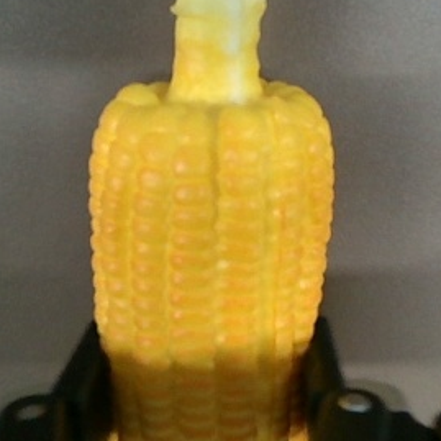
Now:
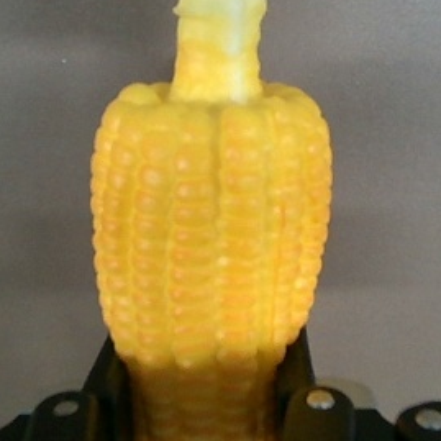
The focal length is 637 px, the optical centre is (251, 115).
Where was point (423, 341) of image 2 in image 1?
hidden
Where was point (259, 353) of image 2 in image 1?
moved
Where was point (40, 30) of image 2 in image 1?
out of view
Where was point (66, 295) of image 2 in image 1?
out of view
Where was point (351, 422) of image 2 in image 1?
on the gripper
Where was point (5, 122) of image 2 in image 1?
out of view
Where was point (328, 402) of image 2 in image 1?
on the gripper
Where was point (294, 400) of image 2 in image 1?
on the gripper
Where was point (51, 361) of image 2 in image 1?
out of view
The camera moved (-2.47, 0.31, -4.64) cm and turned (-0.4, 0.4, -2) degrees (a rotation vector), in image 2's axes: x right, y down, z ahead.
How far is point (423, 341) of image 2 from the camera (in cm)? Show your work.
Match in image 1: hidden, so can't triangulate
Depth ≈ 22.1 cm
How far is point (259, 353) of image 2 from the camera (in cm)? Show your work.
Match in image 1: it moved, so can't triangulate
Depth ≈ 13.4 cm
